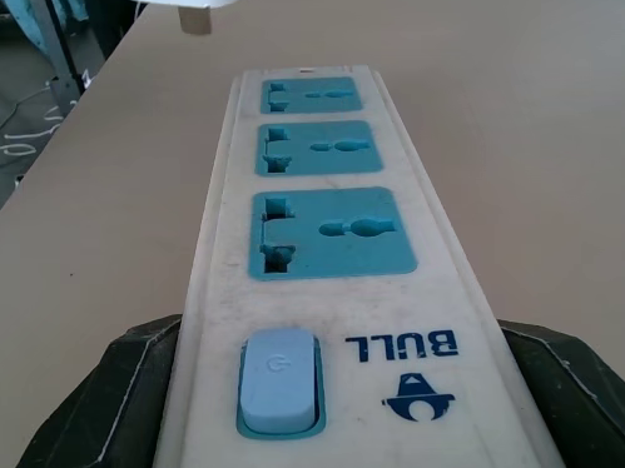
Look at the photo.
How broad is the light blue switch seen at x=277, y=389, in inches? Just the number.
0.4
